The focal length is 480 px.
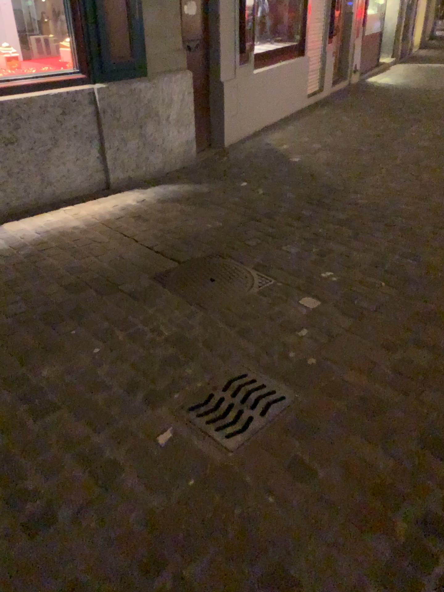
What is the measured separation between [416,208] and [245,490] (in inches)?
113

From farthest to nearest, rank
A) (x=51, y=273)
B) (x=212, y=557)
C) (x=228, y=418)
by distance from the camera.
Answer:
1. (x=51, y=273)
2. (x=228, y=418)
3. (x=212, y=557)

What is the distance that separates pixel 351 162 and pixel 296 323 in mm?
2939

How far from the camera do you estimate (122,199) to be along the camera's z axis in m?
3.84

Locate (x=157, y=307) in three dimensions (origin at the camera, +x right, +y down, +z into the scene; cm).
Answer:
(-32, 9, 245)

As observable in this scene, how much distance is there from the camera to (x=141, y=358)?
209 centimetres

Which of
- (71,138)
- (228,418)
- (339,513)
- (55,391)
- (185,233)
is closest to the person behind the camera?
(339,513)

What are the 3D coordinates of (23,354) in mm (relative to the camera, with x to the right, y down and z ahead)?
(-865, 281, 2113)

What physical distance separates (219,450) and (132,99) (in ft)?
10.1

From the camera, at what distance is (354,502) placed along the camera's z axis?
57.3 inches

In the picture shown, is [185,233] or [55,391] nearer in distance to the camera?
[55,391]

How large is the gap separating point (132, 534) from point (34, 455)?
47 centimetres

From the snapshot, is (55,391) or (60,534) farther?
(55,391)

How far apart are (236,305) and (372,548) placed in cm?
137

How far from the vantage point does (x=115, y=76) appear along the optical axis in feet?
12.1

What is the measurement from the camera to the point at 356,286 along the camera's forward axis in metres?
2.65

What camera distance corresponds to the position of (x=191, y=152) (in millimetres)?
4746

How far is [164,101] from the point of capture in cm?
410

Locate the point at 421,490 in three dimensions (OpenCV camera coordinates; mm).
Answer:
(613, 616, 1484)

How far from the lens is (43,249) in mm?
3035

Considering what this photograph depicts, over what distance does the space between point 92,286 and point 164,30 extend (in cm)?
252

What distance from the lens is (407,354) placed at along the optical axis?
82.8 inches

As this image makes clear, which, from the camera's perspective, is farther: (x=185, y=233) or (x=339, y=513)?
(x=185, y=233)
